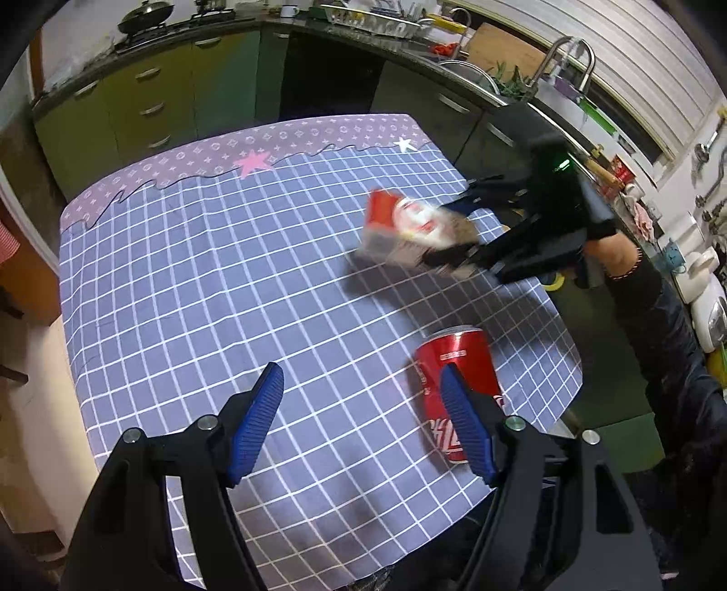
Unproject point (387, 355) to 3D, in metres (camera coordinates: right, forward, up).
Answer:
(0.026, 0.259, -0.054)

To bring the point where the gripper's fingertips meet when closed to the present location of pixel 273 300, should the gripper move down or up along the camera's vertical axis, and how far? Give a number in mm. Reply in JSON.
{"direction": "up", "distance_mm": 32}

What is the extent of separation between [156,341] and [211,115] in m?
1.603

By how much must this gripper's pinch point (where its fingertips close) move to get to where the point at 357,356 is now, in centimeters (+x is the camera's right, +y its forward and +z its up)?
(-0.3, 12.2, -1.8)

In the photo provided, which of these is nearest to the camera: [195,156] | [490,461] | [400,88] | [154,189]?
[490,461]

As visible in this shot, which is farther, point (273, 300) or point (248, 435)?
point (273, 300)

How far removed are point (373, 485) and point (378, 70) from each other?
1.125 metres

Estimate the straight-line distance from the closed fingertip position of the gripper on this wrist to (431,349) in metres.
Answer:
0.108

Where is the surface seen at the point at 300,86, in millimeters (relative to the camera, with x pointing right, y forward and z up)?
(-291, 1036, 1017)

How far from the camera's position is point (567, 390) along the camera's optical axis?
0.289 meters

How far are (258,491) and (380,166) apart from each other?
0.437 meters

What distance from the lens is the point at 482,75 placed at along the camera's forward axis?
2.617 ft

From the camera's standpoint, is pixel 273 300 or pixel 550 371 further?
pixel 550 371

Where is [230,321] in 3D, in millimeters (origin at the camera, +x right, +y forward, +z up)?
(-120, 238, -21)

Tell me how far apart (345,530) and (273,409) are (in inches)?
6.58

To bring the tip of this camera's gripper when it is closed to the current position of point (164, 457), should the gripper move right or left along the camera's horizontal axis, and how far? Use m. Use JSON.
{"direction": "left", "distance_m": 0.058}

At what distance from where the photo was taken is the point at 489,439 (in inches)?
2.70

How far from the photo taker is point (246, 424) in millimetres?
76

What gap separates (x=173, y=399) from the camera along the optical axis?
0.191 m

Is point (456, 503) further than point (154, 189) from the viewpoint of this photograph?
No

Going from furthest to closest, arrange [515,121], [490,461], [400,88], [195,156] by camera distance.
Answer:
[400,88] > [195,156] > [515,121] > [490,461]

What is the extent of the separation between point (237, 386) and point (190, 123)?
5.312 ft

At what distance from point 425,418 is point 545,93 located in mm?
1369

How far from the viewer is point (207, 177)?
1.006 feet

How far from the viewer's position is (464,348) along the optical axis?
0.210 metres

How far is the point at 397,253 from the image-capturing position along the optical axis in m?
0.240

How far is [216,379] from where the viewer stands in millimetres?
211
